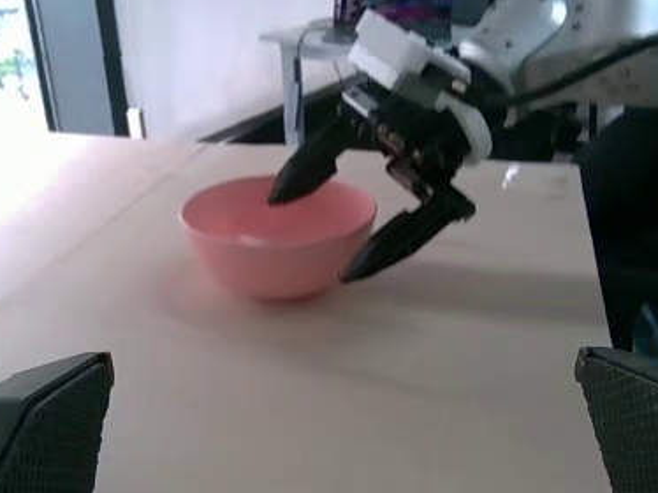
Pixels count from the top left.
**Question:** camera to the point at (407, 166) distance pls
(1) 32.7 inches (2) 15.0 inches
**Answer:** 2

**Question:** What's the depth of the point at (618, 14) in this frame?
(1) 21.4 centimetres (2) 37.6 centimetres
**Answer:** 2

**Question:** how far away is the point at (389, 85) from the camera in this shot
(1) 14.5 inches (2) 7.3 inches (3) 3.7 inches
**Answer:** 1

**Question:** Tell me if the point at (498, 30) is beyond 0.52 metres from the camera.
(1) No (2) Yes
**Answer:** 1

